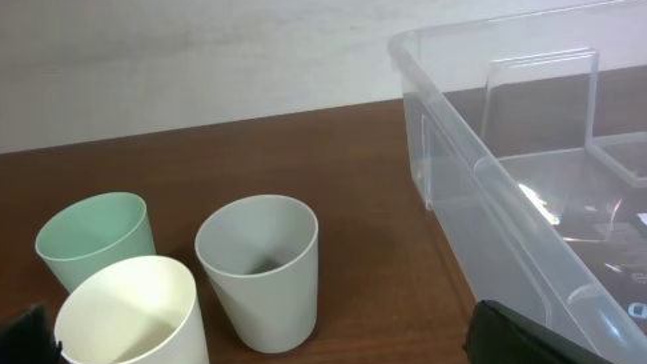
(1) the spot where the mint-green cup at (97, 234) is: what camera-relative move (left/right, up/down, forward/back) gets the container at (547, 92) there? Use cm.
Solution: 39.5 centimeters to the left, then 12.3 centimeters down, then 4.9 centimeters back.
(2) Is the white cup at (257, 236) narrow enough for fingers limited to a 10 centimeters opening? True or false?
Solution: True.
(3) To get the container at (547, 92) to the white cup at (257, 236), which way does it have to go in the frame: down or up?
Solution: Down.
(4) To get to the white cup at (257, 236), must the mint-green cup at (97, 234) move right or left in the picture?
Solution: Right.
